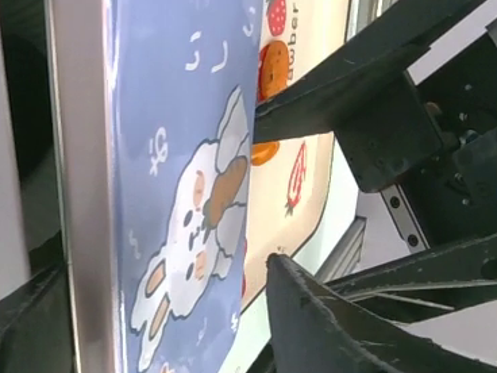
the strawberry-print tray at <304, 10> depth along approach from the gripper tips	29 cm.
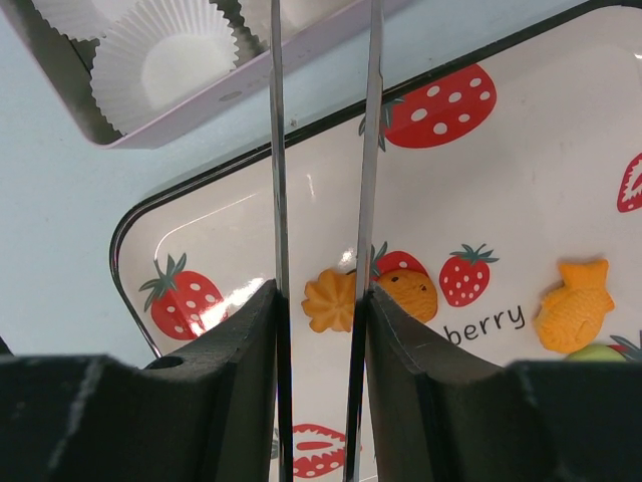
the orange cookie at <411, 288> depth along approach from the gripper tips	5 cm.
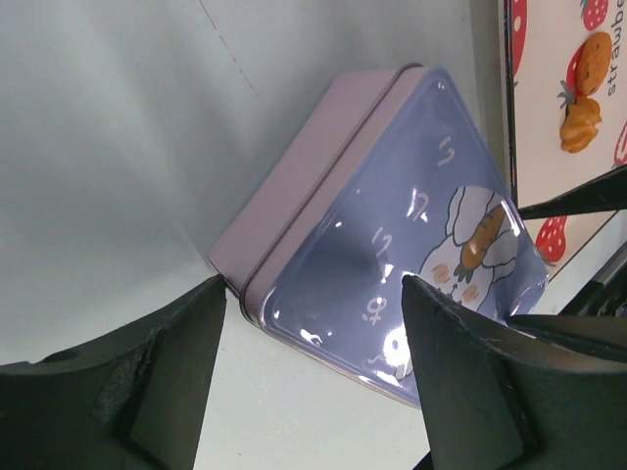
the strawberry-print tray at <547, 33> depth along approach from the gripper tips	18 cm.
